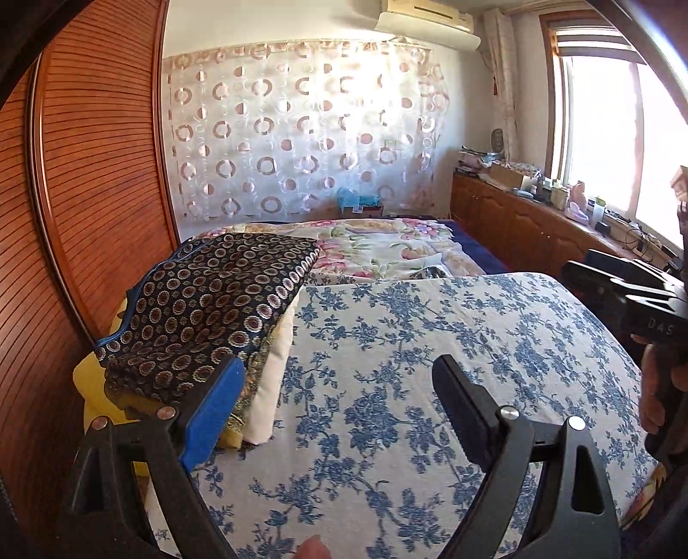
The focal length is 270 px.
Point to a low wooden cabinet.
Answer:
[516, 224]

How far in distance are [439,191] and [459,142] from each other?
474 mm

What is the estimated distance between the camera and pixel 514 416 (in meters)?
0.064

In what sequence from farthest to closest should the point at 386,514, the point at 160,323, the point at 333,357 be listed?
the point at 333,357
the point at 160,323
the point at 386,514

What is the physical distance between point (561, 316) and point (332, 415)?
15.49 inches

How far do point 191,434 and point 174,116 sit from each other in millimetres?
2196

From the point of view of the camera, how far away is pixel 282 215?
77.20 inches

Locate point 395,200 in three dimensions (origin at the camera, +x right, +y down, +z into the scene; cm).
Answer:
(45.9, -71.6, 201.4)

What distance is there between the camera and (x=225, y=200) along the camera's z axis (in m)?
1.812

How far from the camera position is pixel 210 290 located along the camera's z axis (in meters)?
0.238

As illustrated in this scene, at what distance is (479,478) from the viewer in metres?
0.159

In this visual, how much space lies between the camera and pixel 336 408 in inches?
9.08

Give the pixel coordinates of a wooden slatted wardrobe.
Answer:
[95,172]

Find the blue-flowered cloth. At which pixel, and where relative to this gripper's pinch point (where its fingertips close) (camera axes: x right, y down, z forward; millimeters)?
(430,344), offset (109, 29, 167)

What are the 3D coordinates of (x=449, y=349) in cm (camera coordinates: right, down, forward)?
(13.0, 6.9, 28.9)

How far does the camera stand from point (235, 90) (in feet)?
4.555

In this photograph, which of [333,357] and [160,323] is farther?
[333,357]

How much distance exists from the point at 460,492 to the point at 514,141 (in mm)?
2237

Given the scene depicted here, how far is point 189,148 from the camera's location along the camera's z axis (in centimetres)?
154.0

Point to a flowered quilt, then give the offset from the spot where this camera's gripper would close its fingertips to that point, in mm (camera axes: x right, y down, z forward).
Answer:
(379, 245), offset (181, -232, 1034)

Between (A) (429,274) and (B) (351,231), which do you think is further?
(B) (351,231)
